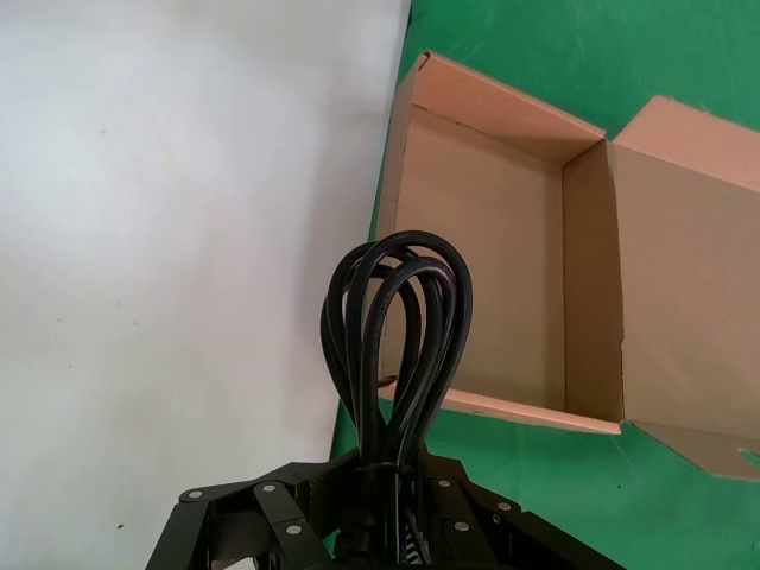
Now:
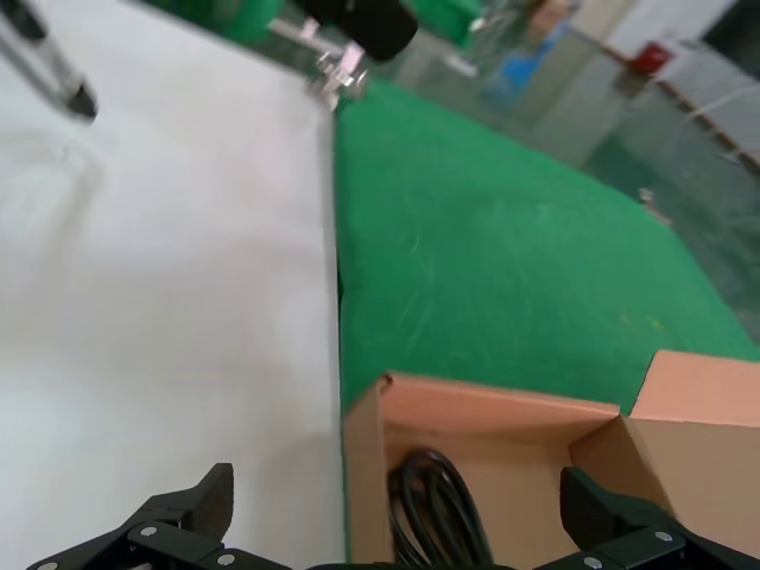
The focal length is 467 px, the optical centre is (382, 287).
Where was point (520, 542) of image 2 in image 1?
[502, 206]
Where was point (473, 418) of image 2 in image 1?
[486, 114]
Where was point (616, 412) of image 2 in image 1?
[603, 136]
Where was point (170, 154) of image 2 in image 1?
out of view
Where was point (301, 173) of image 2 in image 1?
out of view
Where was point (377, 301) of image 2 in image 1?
[438, 30]
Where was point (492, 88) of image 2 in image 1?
out of view
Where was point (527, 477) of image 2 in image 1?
[523, 175]
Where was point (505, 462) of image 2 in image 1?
[508, 160]
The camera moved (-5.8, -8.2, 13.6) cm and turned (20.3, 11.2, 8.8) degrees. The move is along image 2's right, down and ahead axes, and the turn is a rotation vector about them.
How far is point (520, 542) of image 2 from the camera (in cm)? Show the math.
In image 1: (502, 206)
Lens distortion: small
With the camera's turn undone = (502, 206) rotated by (-20.3, -11.2, -8.8) degrees = (407, 363)
Shift in y = 363 - 542 = -179 px
Pixels from centre = 363 - 287 = 76 px
Depth = (focal length * move down - pixels from centre * move ahead) / shift = (467 * (-8.2) - 76 * 13.6) / (-179) = (-3829.4 - 1033.6) / (-179) = -4863 / (-179) = 27.2 cm
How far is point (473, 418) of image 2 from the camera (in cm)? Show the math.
In image 1: (486, 114)
Lens distortion: small
With the camera's turn undone = (486, 114) rotated by (-20.3, -11.2, -8.8) degrees = (376, 282)
Shift in y = 282 - 418 = -136 px
Pixels from centre = 282 - 287 = -5 px
Depth = (focal length * move down - pixels from centre * move ahead) / shift = (467 * (-8.2) - (-5) * 13.6) / (-136) = (-3829.4 - (-68)) / (-136) = -3761.4 / (-136) = 27.7 cm
